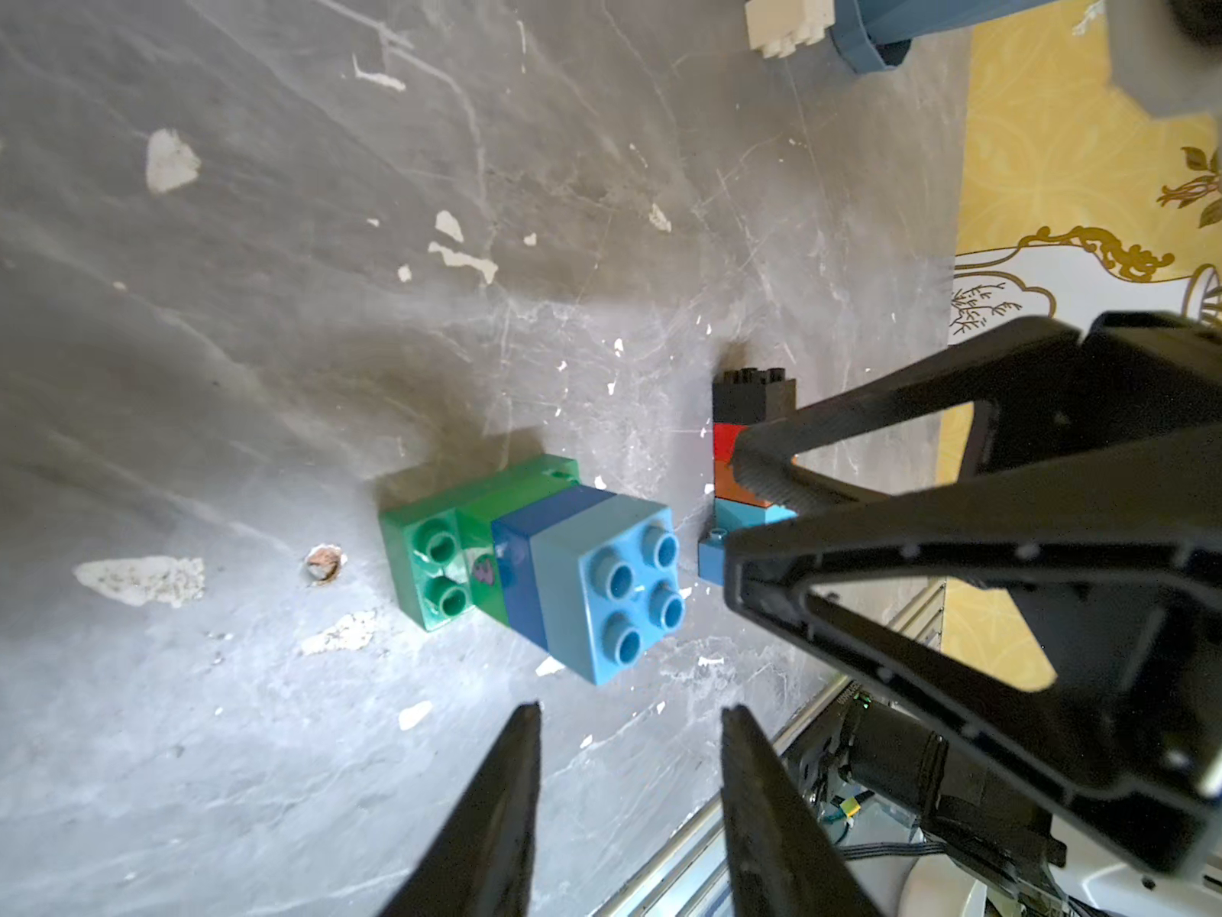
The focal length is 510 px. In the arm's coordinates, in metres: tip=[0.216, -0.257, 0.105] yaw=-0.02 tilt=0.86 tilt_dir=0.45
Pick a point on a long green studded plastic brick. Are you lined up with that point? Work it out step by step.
Long green studded plastic brick: pixel (434, 568)
Going straight down, the gripper lands at: (432, 608)
Gap right in the picture ≈ 0.001 m
Gap up in the picture ≈ 0.011 m
Picture right, in the arm's axes = (cos(yaw), sin(yaw)) = (cos(-0.02), sin(-0.02)) = (1.000, -0.020)
Picture up, in the arm's axes = (-sin(yaw), cos(yaw)) = (0.020, 1.000)
Move = gap right · picture right + gap up · picture up = 0.001 · (1.000, -0.020) + 0.011 · (0.020, 1.000) = (0.001, 0.011) m
Goal = tip + move = (0.216, -0.257) + (0.001, 0.011) = (0.217, -0.246) m
Distance to move = √(0.001² + 0.011²) = 0.011 m
Lined up (within 0.02 m)? 0.011 < 0.02, so yes
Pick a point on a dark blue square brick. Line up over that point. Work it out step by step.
Dark blue square brick: pixel (522, 571)
Going straight down, the gripper lands at: (432, 608)
Gap right in the picture ≈ 0.010 m
Gap up in the picture ≈ 0.016 m
Picture right, in the arm's axes = (cos(yaw), sin(yaw)) = (cos(-0.02), sin(-0.02)) = (1.000, -0.020)
Picture up, in the arm's axes = (-sin(yaw), cos(yaw)) = (0.020, 1.000)
Move = gap right · picture right + gap up · picture up = 0.010 · (1.000, -0.020) + 0.016 · (0.020, 1.000) = (0.010, 0.016) m
Goal = tip + move = (0.216, -0.257) + (0.010, 0.016) = (0.226, -0.241) m
Distance to move = √(0.010² + 0.016²) = 0.019 m
Lined up to begin with (within 0.02 m)? 0.019 < 0.02, so yes
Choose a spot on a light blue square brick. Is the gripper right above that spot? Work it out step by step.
Light blue square brick: pixel (615, 593)
Going straight down, the gripper lands at: (432, 608)
Gap right in the picture ≈ 0.017 m
Gap up in the picture ≈ 0.016 m
Picture right, in the arm's axes = (cos(yaw), sin(yaw)) = (cos(-0.02), sin(-0.02)) = (1.000, -0.020)
Picture up, in the arm's axes = (-sin(yaw), cos(yaw)) = (0.020, 1.000)
Move = gap right · picture right + gap up · picture up = 0.017 · (1.000, -0.020) + 0.016 · (0.020, 1.000) = (0.017, 0.016) m
Goal = tip + move = (0.216, -0.257) + (0.017, 0.016) = (0.233, -0.241) m
Distance to move = √(0.017² + 0.016²) = 0.023 m
Lined up (within 0.02 m)? 0.023 ≥ 0.02, so no
